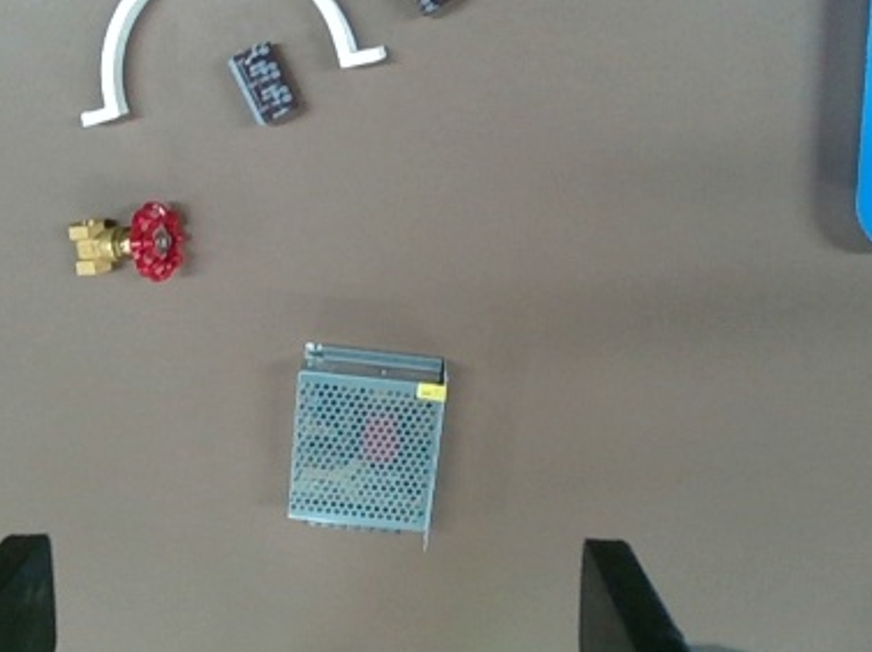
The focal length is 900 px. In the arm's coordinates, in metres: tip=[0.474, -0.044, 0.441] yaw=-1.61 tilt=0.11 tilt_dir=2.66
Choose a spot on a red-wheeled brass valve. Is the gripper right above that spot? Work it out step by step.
Red-wheeled brass valve: pixel (151, 239)
Spot straight below the gripper: (388, 218)
Offset right in the picture: about -0.152 m
Offset up in the picture: about -0.006 m
Picture right, in the arm's axes = (cos(yaw), sin(yaw)) = (cos(-1.61), sin(-1.61)) = (-0.039, -0.999)
Picture up, in the arm's axes = (-sin(yaw), cos(yaw)) = (0.999, -0.039)
Move = offset right * picture right + offset up * picture up = -0.152 * (-0.039, -0.999) + (-0.006) * (0.999, -0.039) = (0.000, 0.152) m
Target = tip + move = (0.474, -0.044) + (0.000, 0.152) = (0.474, 0.108) m
Distance to move = sqrt(0.000^2 + 0.152^2) = 0.152 m
Lined up (within 0.02 m)? 0.152 >= 0.02, so no
